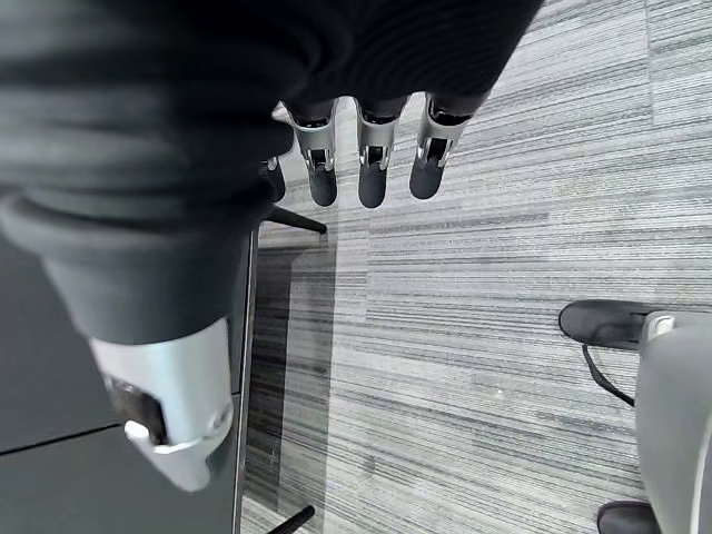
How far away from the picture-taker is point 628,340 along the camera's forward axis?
1.576 ft

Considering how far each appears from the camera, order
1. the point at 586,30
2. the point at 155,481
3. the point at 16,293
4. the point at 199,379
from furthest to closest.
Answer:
the point at 586,30, the point at 155,481, the point at 16,293, the point at 199,379

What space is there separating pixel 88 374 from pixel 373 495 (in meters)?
0.56

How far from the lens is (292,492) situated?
822 mm

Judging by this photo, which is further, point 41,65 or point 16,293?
point 16,293

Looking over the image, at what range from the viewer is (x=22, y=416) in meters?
0.37

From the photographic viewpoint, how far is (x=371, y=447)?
711mm

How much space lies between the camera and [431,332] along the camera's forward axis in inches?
25.73

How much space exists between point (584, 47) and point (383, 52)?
667 millimetres

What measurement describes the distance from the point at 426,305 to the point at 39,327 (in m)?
0.56

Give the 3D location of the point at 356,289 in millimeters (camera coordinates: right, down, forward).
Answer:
(37, 16, 750)

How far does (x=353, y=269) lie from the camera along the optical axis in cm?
75.8

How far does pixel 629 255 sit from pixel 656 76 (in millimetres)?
255

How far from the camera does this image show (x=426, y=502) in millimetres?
640

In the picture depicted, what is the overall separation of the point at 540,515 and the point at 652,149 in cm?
56.2

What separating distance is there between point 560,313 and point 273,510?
780 mm

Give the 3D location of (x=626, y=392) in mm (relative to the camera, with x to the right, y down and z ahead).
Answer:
(405, 155, 493)

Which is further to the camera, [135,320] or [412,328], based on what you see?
[412,328]

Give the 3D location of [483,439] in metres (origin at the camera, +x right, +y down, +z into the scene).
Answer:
(0.242, 0.265, 0.590)

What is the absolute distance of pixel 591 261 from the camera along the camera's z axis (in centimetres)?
52.2

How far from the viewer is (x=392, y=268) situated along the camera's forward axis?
0.70 m

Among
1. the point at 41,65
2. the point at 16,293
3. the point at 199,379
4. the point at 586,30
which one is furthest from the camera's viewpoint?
the point at 586,30

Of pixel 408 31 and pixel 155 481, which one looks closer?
pixel 408 31
